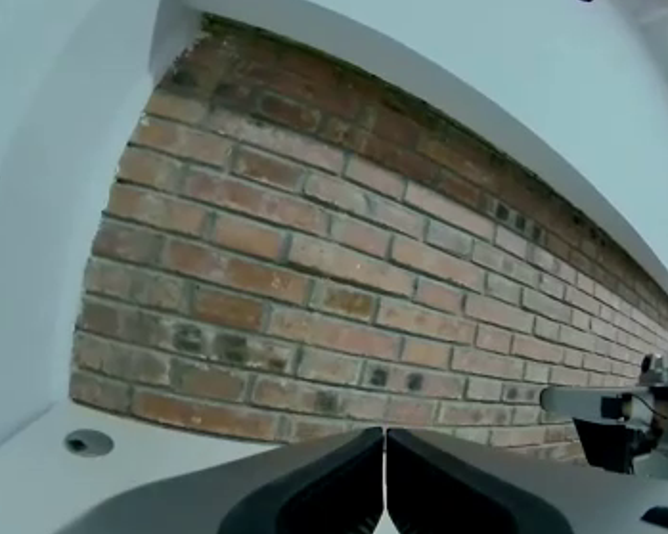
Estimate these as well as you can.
Roughly how far is the point at (636,209) from the point at (201,307) in the actual scene? About 112.3 centimetres, straight-line.
Is the distance from the camera to the point at (230,115) greater than the distance to the point at (460,221)? True or false? False
Looking at this photo, what's the depth of the point at (171,261)? It's about 42.7 centimetres away.
How much distance separates the camera from the point at (201,106)? Depth: 45.3 centimetres.
